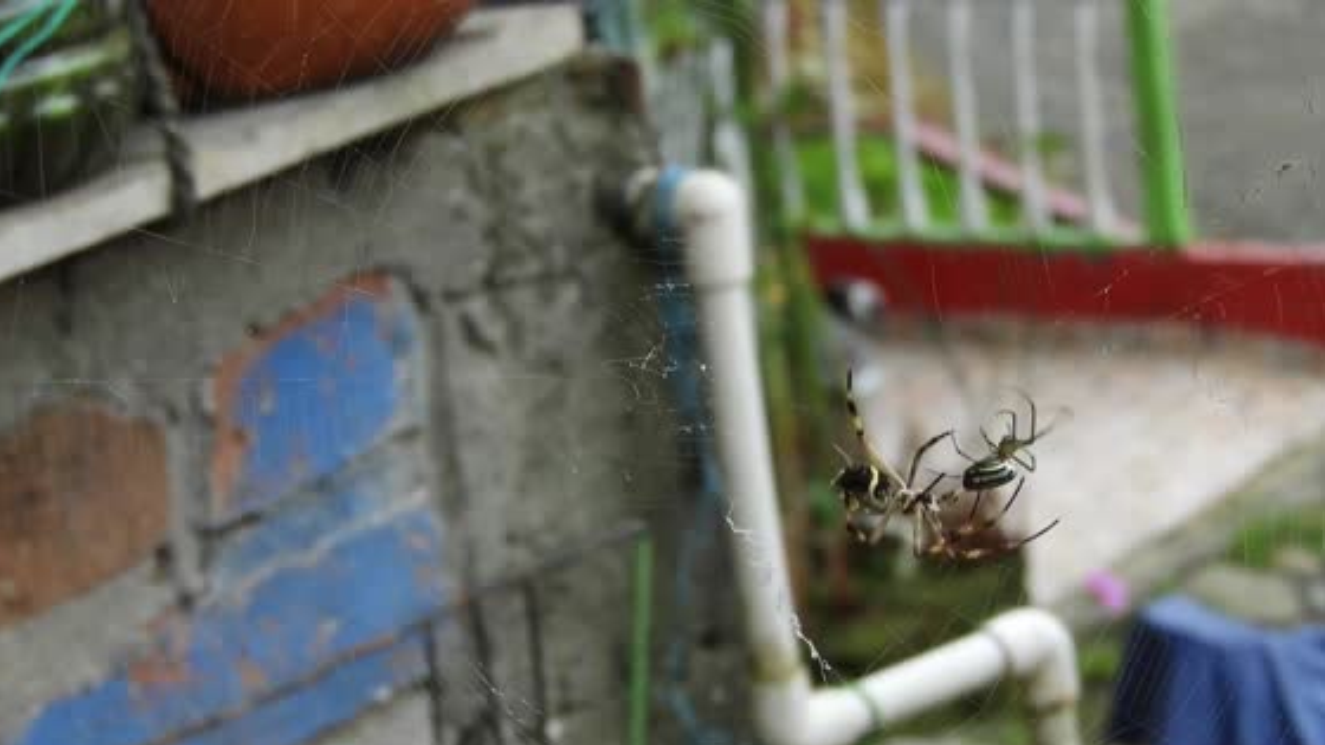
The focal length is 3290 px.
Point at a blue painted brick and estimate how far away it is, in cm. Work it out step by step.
Pixel: (313, 393)
Edge pixels: (214, 514), (405, 299)
Size in pixels = sqrt((405 - 214)^2 + (514 - 299)^2) = 288 px
Real size: about 20.2 cm
Distance = focal length * real size / size in pixels = 3290 * 20.2 / 288 = 230.8 cm
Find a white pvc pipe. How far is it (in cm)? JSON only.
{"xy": [765, 545], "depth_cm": 271.3}
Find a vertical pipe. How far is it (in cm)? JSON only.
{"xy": [640, 656], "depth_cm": 279.0}
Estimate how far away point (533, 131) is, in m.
2.65
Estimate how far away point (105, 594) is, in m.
2.23
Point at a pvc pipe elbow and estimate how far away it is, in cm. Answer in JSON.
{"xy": [1044, 672], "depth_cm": 266.2}
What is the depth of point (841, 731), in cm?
265.6
